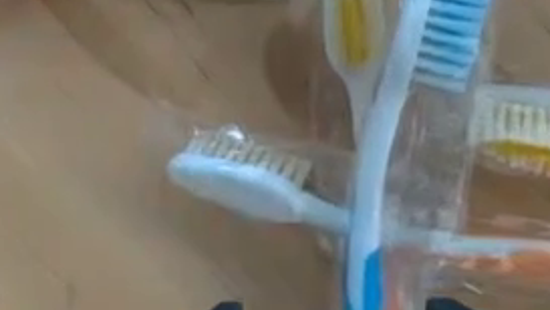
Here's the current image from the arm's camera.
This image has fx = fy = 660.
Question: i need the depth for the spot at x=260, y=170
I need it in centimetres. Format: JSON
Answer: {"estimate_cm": 15.1}

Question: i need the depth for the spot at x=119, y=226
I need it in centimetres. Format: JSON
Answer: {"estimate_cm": 16.2}

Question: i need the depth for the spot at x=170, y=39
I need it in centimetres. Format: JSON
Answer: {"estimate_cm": 15.8}

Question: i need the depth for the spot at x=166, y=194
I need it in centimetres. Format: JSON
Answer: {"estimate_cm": 16.0}

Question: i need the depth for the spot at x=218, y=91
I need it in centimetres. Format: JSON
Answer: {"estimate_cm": 15.7}

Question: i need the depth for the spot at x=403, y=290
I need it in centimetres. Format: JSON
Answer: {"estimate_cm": 14.7}

